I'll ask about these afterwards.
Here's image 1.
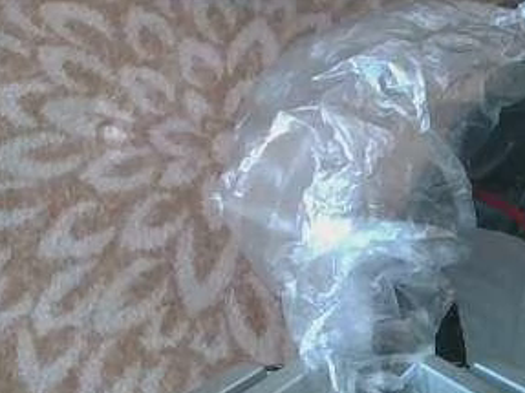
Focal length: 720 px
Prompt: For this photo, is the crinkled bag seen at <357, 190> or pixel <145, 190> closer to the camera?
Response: Out of the crinkled bag seen at <357, 190> and pixel <145, 190>, closest to the camera is the crinkled bag seen at <357, 190>.

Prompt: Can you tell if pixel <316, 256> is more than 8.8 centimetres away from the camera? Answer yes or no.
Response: Yes.

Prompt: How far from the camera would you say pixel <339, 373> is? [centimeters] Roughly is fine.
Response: In camera coordinates, pixel <339, 373> has a depth of 15 centimetres.

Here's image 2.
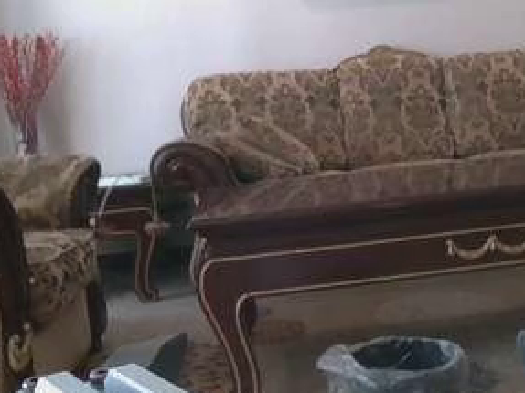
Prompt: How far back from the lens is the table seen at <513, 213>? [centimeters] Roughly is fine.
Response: In this image, the depth of the table seen at <513, 213> is roughly 174 centimetres.

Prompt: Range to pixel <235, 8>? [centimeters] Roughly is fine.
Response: From where the picture was taken, pixel <235, 8> is about 376 centimetres away.

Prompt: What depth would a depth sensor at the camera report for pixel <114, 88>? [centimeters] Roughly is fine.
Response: From the viewpoint of this photo, pixel <114, 88> is 379 centimetres away.

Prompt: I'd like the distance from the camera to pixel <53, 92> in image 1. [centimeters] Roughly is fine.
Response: From the look of it, pixel <53, 92> in image 1 is 56 centimetres from the camera.

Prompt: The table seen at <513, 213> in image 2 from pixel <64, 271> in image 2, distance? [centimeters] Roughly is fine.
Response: The table seen at <513, 213> in image 2 and pixel <64, 271> in image 2 sit about 114 centimetres from each other.

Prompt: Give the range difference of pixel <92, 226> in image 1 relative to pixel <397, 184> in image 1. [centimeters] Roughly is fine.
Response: The additional distance from the camera to pixel <92, 226> in image 1, beyond pixel <397, 184> in image 1, is 37 centimetres.

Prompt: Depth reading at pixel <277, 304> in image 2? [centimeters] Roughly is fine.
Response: The depth of pixel <277, 304> in image 2 is 275 centimetres.

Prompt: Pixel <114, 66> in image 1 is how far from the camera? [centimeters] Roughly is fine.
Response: Pixel <114, 66> in image 1 is at a depth of 58 centimetres.

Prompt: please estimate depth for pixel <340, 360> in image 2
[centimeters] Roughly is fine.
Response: The camera is separated from pixel <340, 360> in image 2 by 133 centimetres.

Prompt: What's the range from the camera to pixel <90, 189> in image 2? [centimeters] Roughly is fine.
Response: The range from the camera to pixel <90, 189> in image 2 is 247 centimetres.

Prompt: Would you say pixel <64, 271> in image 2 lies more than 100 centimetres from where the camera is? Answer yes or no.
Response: Yes.

